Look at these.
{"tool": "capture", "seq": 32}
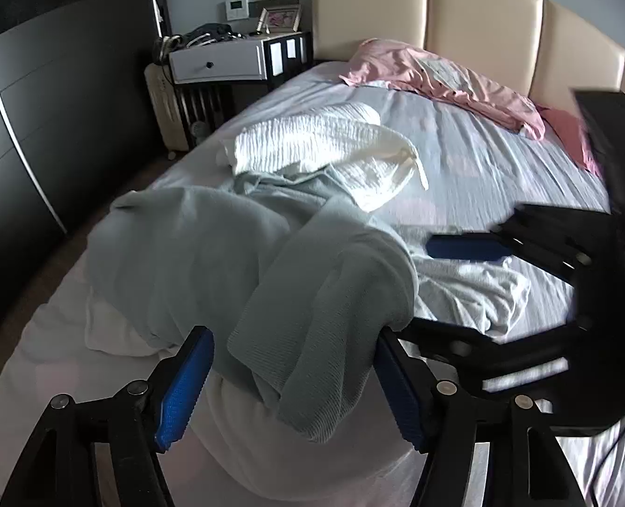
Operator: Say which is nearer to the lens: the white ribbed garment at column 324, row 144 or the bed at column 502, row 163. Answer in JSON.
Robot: {"answer": "white ribbed garment"}
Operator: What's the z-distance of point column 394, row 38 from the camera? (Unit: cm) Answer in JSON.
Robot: {"answer_cm": 76.9}
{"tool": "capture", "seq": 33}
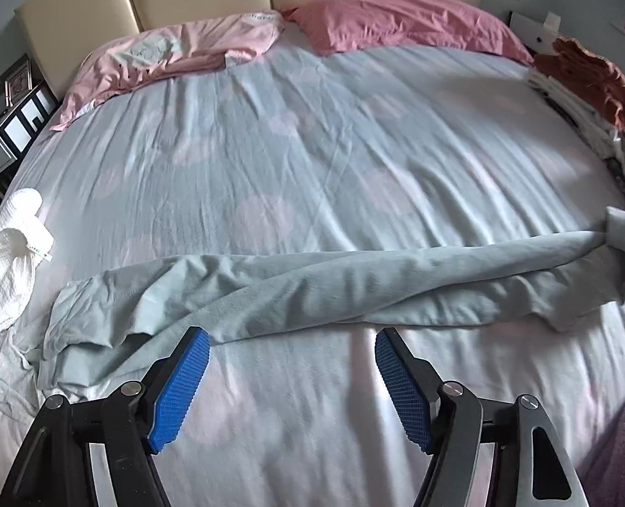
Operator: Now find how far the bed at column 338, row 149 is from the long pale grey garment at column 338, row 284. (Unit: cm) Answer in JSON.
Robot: {"answer_cm": 17.5}
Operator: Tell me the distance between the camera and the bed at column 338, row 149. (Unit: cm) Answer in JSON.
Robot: {"answer_cm": 32.4}
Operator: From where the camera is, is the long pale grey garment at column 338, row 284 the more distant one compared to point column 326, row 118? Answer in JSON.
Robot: {"answer": false}
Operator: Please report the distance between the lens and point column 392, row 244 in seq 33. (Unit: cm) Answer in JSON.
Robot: {"answer_cm": 25.6}
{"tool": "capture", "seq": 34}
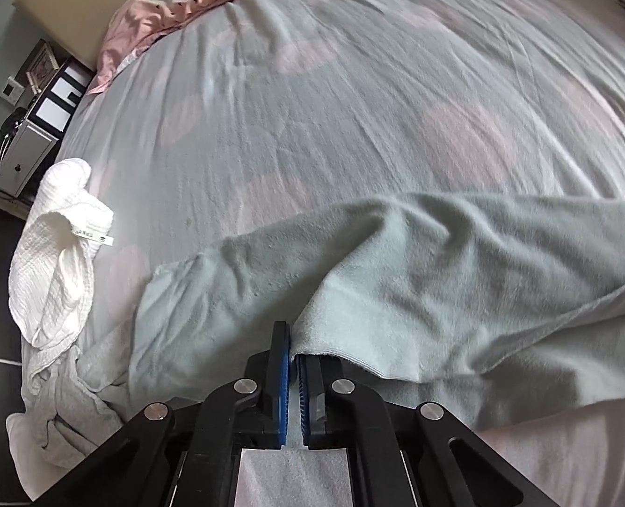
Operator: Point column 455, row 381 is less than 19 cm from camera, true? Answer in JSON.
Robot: {"answer": true}
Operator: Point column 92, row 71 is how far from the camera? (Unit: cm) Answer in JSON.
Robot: {"answer_cm": 60.7}
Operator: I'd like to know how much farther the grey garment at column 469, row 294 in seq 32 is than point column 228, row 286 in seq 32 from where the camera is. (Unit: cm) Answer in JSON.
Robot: {"answer_cm": 4.1}
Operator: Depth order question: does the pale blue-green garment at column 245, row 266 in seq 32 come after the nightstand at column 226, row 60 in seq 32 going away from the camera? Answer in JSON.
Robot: {"answer": false}
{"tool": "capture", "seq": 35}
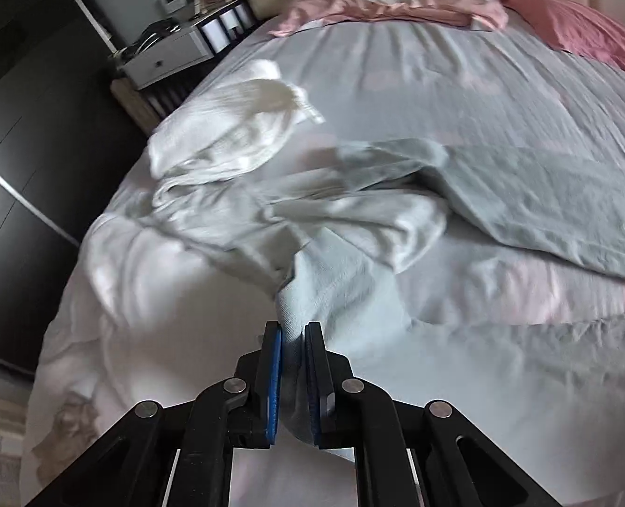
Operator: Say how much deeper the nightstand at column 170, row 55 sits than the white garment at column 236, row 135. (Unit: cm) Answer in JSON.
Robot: {"answer_cm": 40.9}
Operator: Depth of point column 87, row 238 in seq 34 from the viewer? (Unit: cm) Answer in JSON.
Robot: {"answer_cm": 18.9}
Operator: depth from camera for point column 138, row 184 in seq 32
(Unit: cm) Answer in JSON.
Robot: {"answer_cm": 104.2}
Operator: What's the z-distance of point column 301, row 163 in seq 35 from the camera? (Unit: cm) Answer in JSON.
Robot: {"answer_cm": 29.8}
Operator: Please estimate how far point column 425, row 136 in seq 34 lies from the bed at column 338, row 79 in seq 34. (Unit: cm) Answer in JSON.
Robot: {"answer_cm": 8.8}
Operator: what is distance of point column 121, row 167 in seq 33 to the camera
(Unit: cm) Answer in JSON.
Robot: {"answer_cm": 34.3}
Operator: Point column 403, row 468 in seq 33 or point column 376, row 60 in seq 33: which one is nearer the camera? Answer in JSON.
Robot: {"answer": "point column 403, row 468 in seq 33"}
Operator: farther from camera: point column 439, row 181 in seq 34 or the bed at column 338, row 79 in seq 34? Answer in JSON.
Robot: {"answer": "bed at column 338, row 79 in seq 34"}
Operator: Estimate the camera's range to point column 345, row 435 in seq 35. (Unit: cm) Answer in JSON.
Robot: {"answer_cm": 6.3}
